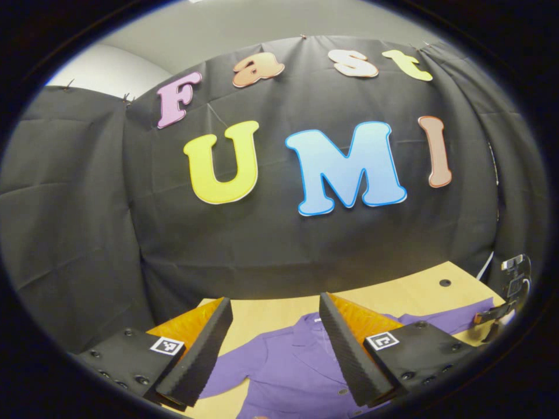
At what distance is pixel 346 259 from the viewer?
653 millimetres

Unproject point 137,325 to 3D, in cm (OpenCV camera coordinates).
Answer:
(-83.1, 77.5, 64.0)

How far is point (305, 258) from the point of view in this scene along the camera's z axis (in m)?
0.68

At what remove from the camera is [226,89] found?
0.72m

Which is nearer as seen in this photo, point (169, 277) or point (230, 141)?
point (230, 141)

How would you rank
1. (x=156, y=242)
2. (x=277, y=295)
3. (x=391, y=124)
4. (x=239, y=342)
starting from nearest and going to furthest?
(x=239, y=342) < (x=391, y=124) < (x=277, y=295) < (x=156, y=242)

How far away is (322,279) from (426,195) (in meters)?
0.57

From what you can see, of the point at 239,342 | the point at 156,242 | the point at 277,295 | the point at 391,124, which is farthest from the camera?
the point at 156,242

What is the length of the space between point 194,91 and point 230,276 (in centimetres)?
110.8

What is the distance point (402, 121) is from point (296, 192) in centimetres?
54.9

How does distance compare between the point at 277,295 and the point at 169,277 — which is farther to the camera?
the point at 169,277

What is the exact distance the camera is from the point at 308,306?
632 mm

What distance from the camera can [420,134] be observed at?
526 mm

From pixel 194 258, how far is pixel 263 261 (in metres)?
0.35

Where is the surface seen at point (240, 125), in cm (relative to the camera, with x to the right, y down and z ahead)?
(-16.5, -41.4, 71.6)

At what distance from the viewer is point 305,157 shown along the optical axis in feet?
2.15

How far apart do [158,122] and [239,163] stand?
24.59 inches

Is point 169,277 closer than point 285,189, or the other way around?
point 285,189

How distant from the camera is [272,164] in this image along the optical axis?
27.52 inches

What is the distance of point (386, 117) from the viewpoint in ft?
1.79

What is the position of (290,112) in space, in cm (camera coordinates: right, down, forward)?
(5.0, -45.0, 66.0)

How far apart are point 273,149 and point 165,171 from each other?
1.841 feet

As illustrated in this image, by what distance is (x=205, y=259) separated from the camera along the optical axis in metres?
0.78
